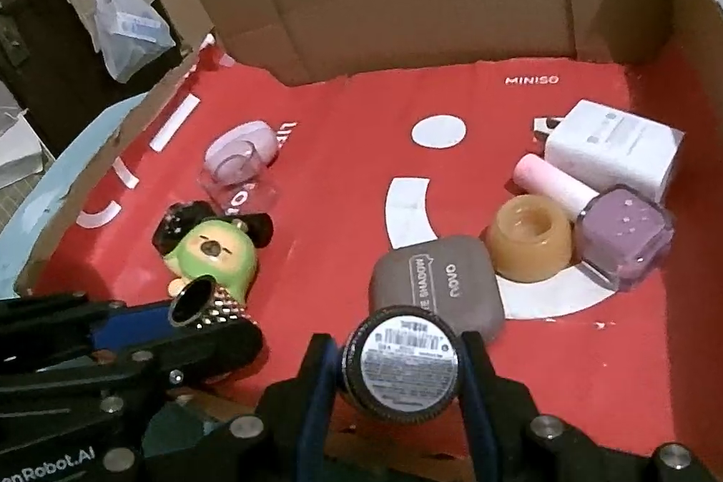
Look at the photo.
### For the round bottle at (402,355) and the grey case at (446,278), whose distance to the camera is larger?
Probably the grey case.

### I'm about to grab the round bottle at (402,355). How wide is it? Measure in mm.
roughly 30 mm

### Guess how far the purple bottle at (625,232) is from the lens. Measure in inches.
Estimated at 6.1 in.

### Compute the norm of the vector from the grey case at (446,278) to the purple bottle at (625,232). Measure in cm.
My estimate is 7.3 cm.

